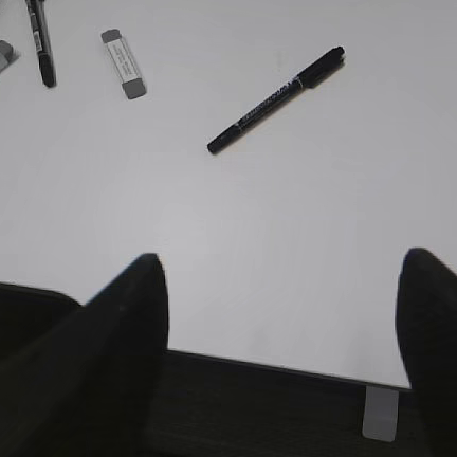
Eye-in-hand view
What translation, sideways and vertical only, points the jaws at the grey-and-white eraser at (115, 43)? left by 13 centimetres, up by 0 centimetres
How far apart are the fingertips and the black pen at (308, 76)? 30 centimetres
Estimate the camera's range to the grey-and-white eraser at (115, 43). 42 centimetres
